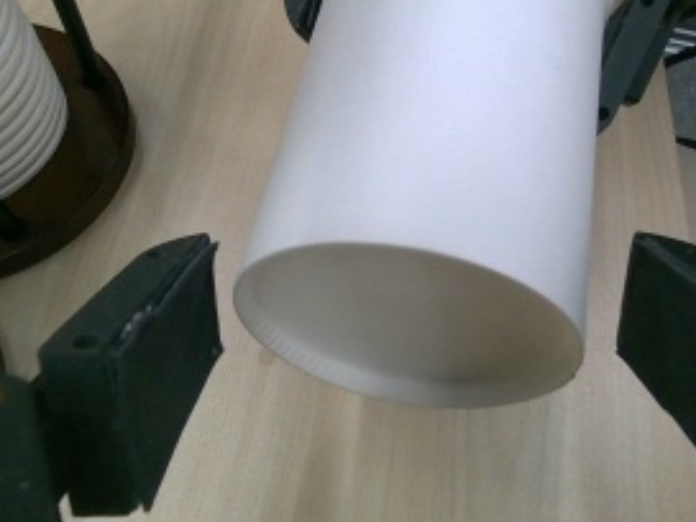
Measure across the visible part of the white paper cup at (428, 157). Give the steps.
True size ≈ 5.1 cm
Edges: (281, 145), (592, 171)
Size in pixels = √((592 - 281)² + (171 - 145)²) = 312 px
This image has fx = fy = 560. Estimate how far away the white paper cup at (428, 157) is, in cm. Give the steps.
Distance = focal length · true size / size in pixels = 560 · 5.1 / 312 = 9.2 cm
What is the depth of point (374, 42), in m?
0.090
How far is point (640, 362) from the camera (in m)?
0.092
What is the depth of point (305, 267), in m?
0.080
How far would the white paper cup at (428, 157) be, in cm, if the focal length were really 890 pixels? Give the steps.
Distance = focal length · true size / size in pixels = 890 · 5.1 / 312 = 14.5 cm
